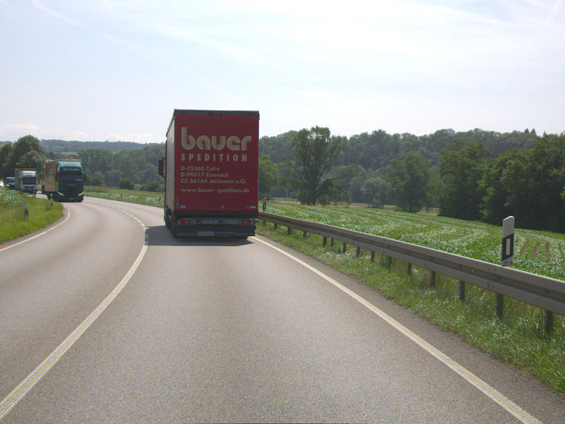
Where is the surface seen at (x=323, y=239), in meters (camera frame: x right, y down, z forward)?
(1.14, 0.75, 33.66)

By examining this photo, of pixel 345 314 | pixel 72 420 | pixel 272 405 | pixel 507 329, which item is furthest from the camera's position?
pixel 345 314

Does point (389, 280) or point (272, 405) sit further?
point (389, 280)

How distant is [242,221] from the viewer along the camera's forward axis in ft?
117

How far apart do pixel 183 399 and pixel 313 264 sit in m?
16.6

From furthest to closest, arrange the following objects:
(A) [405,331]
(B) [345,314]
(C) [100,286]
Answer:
(C) [100,286], (B) [345,314], (A) [405,331]

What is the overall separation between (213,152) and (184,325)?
2173cm

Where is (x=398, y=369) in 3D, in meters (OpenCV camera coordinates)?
(1.01, 1.36, 10.56)

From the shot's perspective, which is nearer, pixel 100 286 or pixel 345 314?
pixel 345 314

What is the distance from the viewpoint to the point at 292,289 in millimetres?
18794

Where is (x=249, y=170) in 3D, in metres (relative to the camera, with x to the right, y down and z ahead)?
(-0.95, -1.21, 35.43)

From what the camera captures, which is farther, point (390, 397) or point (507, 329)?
point (507, 329)

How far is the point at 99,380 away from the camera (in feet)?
31.9

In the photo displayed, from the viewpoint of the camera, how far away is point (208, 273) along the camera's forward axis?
72.0ft

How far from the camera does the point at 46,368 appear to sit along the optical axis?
10.3 m

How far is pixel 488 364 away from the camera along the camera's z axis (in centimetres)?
1088

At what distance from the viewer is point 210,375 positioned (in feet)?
33.7

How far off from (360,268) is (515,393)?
13.4m

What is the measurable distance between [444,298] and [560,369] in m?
6.18

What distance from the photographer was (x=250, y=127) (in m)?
35.4

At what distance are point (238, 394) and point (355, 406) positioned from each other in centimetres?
96

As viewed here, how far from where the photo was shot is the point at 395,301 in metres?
17.1

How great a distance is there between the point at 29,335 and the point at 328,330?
322cm
